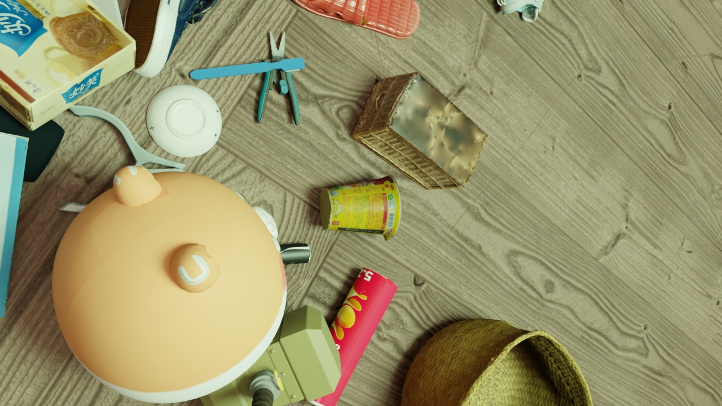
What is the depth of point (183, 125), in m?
0.718
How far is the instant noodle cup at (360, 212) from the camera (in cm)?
82.5
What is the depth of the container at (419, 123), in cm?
85.9
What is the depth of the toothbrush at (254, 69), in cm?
76.6
